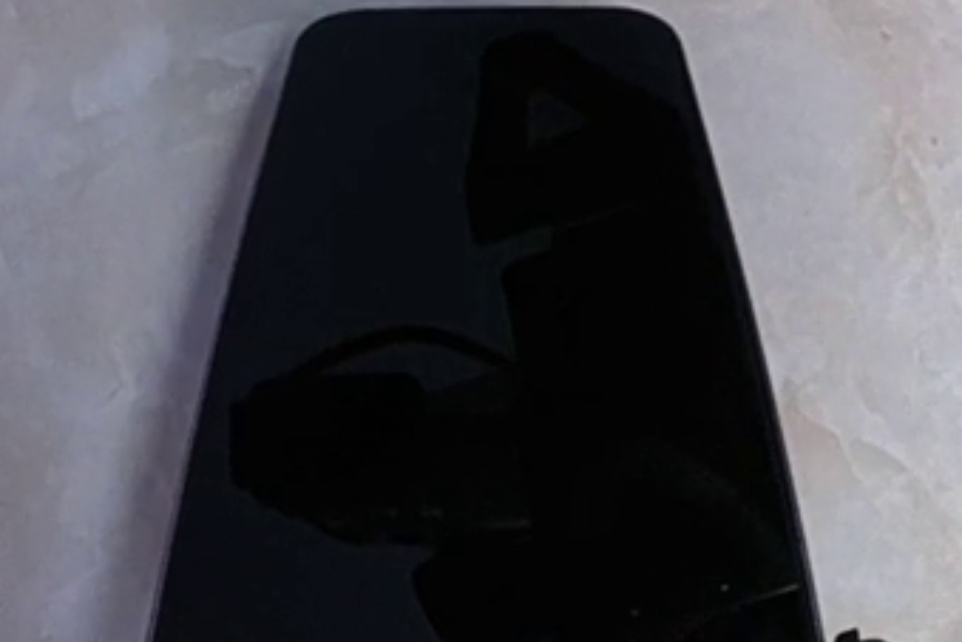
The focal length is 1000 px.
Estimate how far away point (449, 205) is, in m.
0.15
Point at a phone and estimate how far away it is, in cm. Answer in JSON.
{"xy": [486, 615], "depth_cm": 9.8}
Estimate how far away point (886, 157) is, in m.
0.17
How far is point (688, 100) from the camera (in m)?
0.16
